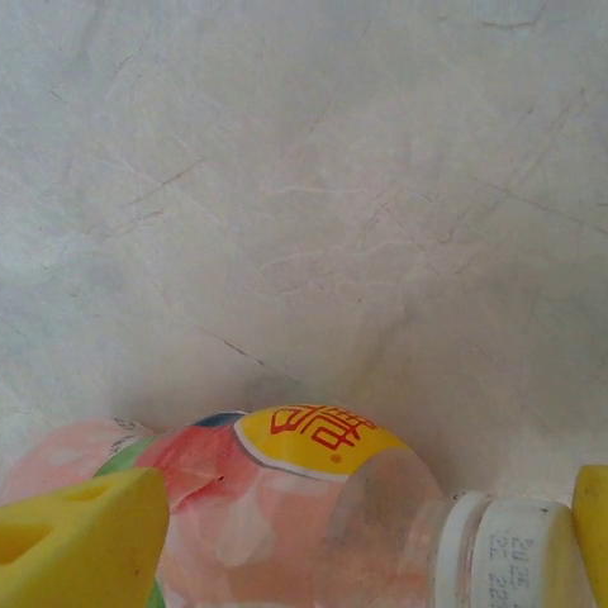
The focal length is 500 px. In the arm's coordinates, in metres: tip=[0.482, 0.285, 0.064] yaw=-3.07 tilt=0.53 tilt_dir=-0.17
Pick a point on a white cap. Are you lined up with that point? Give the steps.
White cap: at (504, 545)
Where the gripper would land: (452, 390)
Error right in the image ≈ 0.025 m
Error up in the image ≈ 0.000 m
Image right, in the arm's axes = (cos(yaw), sin(yaw)) = (cos(-3.07), sin(-3.07)) = (-0.997, -0.072)
Image up, in the arm's axes = (-sin(yaw), cos(yaw)) = (0.072, -0.997)
Move = error right * image right + error up * image up = 0.025 * (-0.997, -0.072) + 0.000 * (0.072, -0.997) = (-0.025, -0.002) m
Target = tip + move = (0.482, 0.285) + (-0.025, -0.002) = (0.457, 0.283) m
Length of the move = sqrt((-0.025)^2 + (-0.002)^2) = 0.025 m
Lined up (within 0.02 m)? 0.025 >= 0.02, so no
